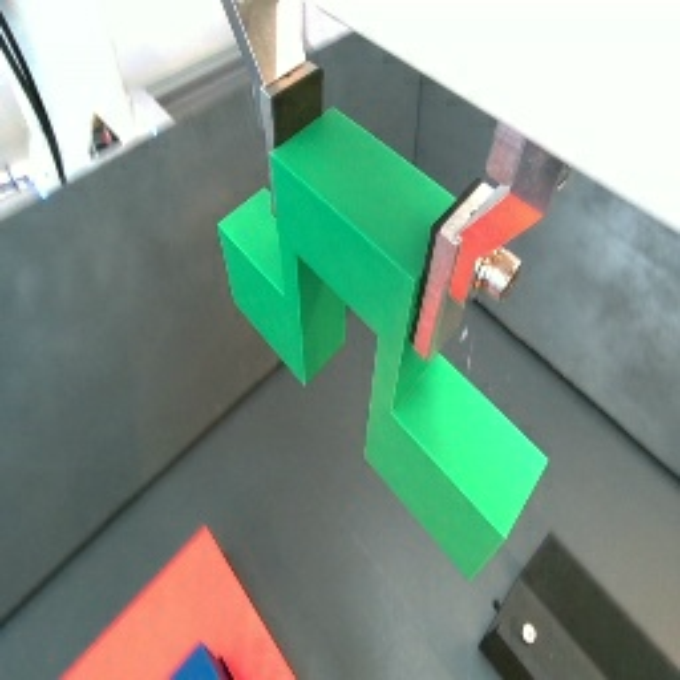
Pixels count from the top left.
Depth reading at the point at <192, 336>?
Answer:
Approximately 40.1 centimetres.
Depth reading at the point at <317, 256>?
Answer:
Approximately 15.7 centimetres.
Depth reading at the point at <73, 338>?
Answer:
Approximately 34.9 centimetres.
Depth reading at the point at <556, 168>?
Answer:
Approximately 8.9 centimetres.
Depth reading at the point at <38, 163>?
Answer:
Approximately 47.3 centimetres.
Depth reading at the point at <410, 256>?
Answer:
Approximately 12.7 centimetres.
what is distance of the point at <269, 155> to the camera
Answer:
Approximately 15.1 centimetres.
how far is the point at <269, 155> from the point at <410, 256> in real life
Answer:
Approximately 6.1 centimetres.
